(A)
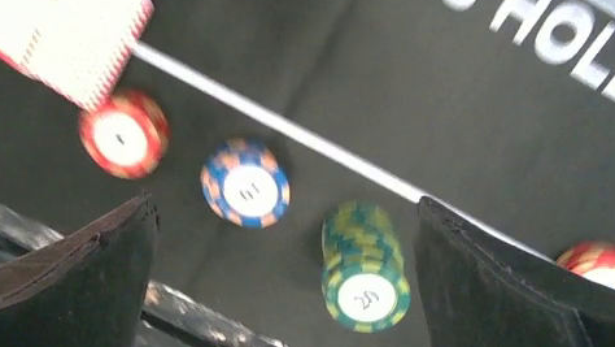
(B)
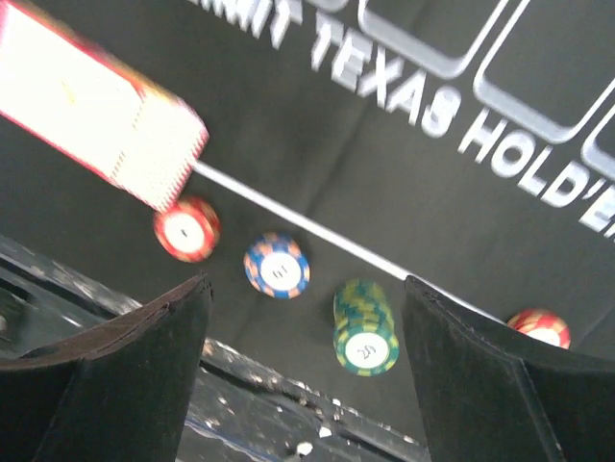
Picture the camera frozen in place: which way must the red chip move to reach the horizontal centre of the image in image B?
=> right
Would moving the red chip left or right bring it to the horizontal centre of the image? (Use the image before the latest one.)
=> right
